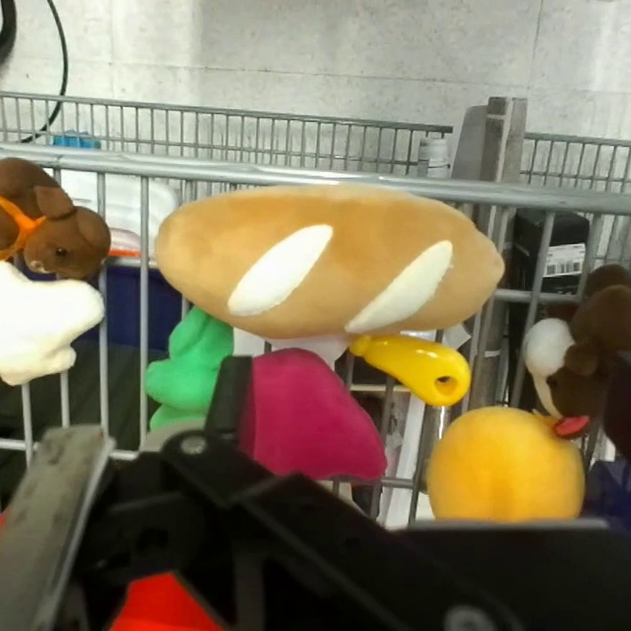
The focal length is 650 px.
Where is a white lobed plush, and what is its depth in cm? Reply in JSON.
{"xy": [20, 321], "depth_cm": 28.5}
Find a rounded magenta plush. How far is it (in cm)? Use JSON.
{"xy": [308, 417], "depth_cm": 27.7}
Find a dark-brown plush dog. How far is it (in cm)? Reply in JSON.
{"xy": [611, 325], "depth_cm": 25.8}
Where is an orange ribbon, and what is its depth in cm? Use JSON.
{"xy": [28, 225], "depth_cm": 27.1}
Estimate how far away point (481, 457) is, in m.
0.275
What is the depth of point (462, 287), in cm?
24.8
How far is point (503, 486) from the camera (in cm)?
26.9
